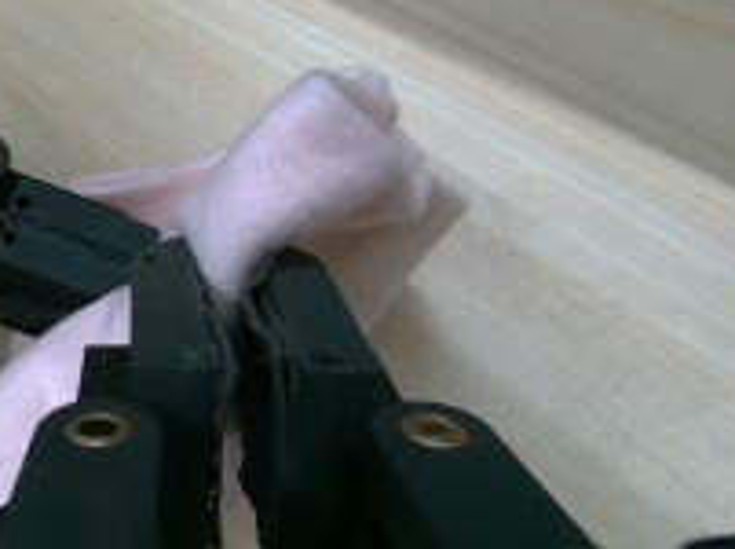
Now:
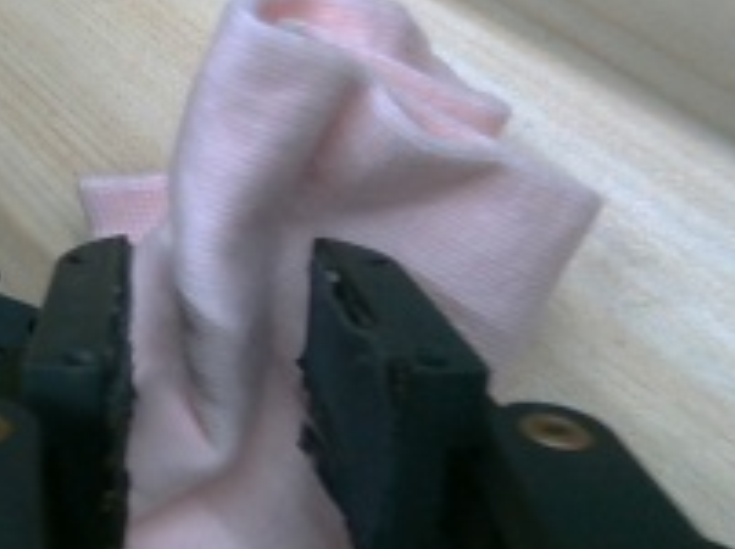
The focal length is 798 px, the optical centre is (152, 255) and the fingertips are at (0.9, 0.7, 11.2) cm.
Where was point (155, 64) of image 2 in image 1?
[158, 80]
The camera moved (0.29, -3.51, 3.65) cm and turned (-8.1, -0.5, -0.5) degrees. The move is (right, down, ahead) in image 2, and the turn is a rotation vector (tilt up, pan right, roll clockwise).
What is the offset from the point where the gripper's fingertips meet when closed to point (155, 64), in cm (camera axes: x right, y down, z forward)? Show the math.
Match in image 1: (158, 80)
Lens distortion: small
With the camera's turn undone = (158, 80) rotated by (8.1, 0.5, 0.5) degrees = (167, -43)
Disparity in y = -43 - 64 = -107 px
Pixels from centre = -43 - 255 = -298 px
Depth = (focal length * move down - pixels from centre * move ahead) / disparity = (798 * (-3.51) - (-298) * 3.65) / (-107) = (-2800.98 - (-1087.7)) / (-107) = -1713.28 / (-107) = 16.0 cm
Right of the camera = (x - centre x) * depth / focal length = (155 - 152) * 16.0 / 798 = 0.1 cm
Down from the camera = (y - centre y) * depth / focal length = (64 - 255) * 16.0 / 798 = -3.8 cm
Offset = (right, down, depth) - fingertips = (0.1, -3.8, 16.0) - (0.9, 0.7, 11.2) = (-0.8, -4.5, 4.8) cm
Between the fingers? no
